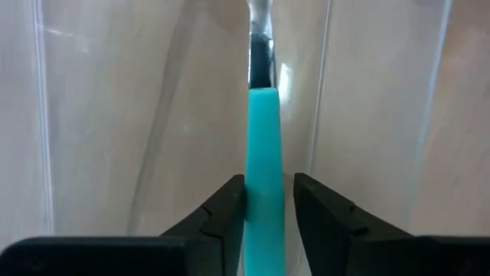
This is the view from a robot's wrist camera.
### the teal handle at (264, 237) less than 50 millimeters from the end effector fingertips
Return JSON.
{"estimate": true}

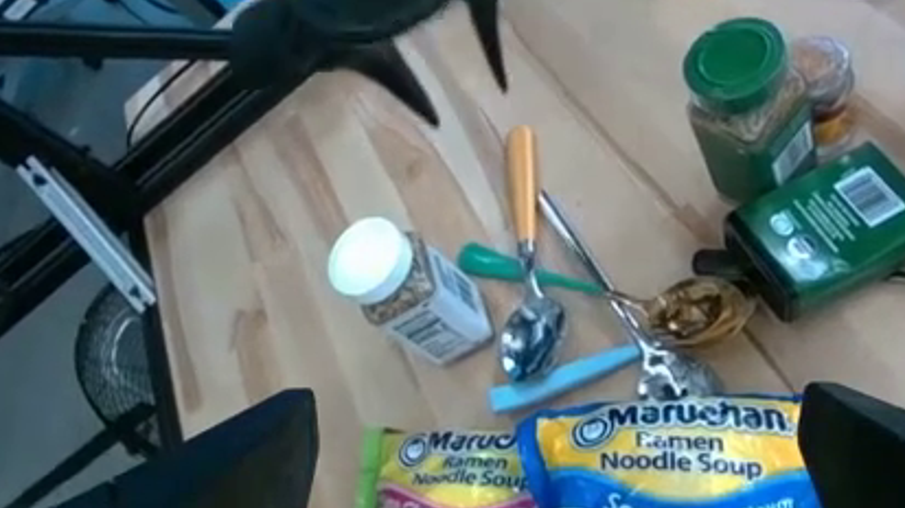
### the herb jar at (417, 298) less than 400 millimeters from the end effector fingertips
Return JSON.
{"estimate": true}

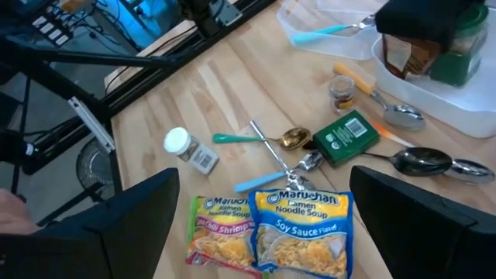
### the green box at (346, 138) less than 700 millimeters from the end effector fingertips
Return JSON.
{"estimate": true}

